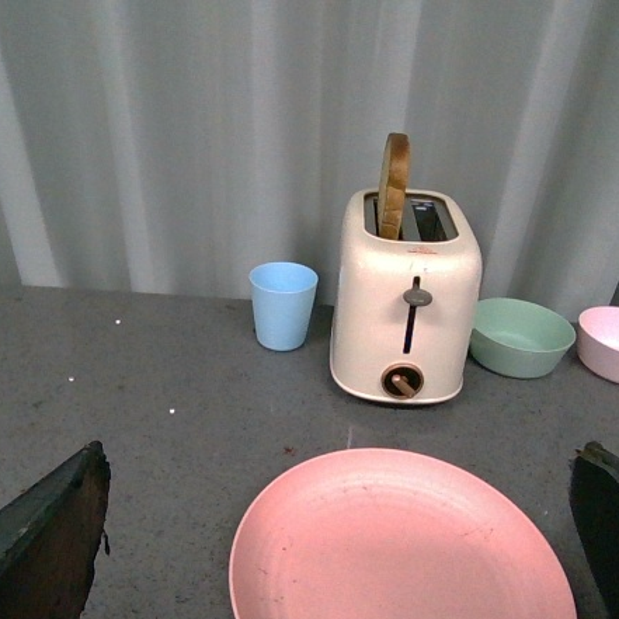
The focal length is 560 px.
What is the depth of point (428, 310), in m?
0.499
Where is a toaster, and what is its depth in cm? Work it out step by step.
Location: (407, 291)
Opposite edges: (337, 289), (477, 304)
Size in the image = √((477 − 337)² + (304 − 289)²) = 141 px
Real size ≈ 12.8 cm
Depth = focal length × real size ÷ size in the image = 560 × 12.8 ÷ 141 = 50.8 cm
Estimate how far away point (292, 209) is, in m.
0.693
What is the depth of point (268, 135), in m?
0.632
